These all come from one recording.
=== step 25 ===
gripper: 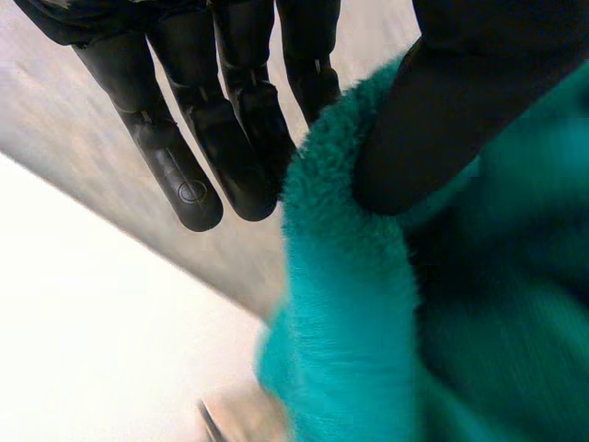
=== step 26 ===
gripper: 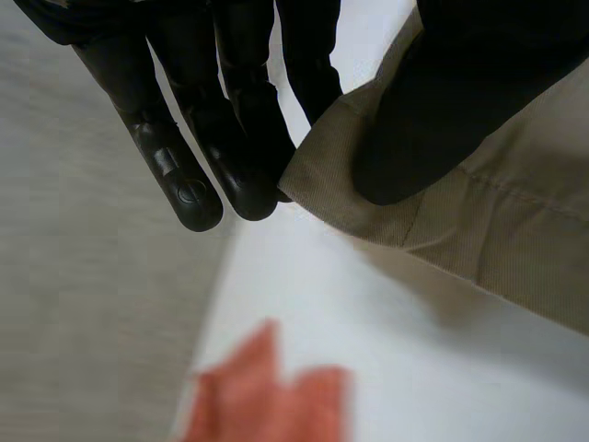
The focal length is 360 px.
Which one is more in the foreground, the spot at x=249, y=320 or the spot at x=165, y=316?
the spot at x=249, y=320
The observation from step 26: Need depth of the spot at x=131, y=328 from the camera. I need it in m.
0.60 metres
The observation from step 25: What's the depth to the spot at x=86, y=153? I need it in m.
0.48 metres
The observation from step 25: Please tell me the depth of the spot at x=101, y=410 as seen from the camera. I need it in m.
0.32 metres
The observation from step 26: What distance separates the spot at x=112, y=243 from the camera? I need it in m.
0.59 metres
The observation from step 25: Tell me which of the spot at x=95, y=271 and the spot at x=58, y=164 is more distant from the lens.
the spot at x=58, y=164
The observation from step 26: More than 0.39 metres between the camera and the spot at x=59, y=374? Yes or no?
yes
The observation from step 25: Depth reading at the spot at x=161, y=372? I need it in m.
0.37 metres
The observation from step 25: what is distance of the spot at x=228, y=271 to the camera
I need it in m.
0.51 metres
